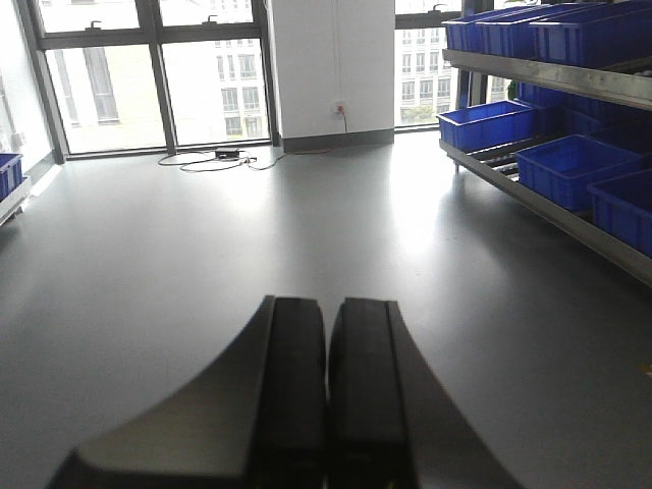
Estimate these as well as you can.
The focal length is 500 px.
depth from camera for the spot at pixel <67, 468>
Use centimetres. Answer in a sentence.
The estimated depth of the spot at pixel <67, 468> from the camera is 6.9 cm.

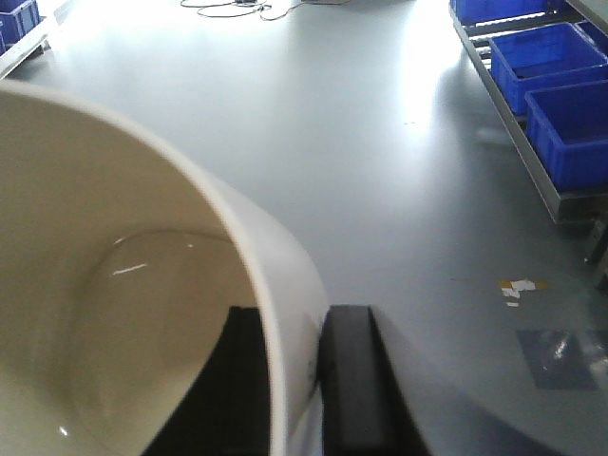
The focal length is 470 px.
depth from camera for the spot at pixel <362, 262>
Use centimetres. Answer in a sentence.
The estimated depth of the spot at pixel <362, 262> from the camera is 147.4 cm.

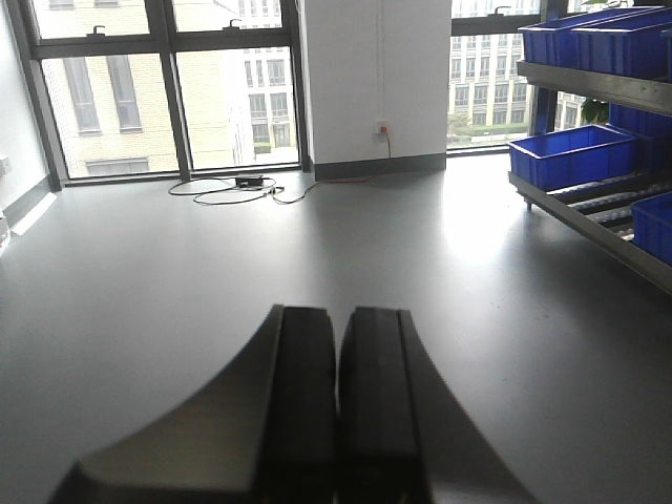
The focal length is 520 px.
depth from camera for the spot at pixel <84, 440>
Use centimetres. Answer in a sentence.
The estimated depth of the spot at pixel <84, 440> from the camera is 133.7 cm.

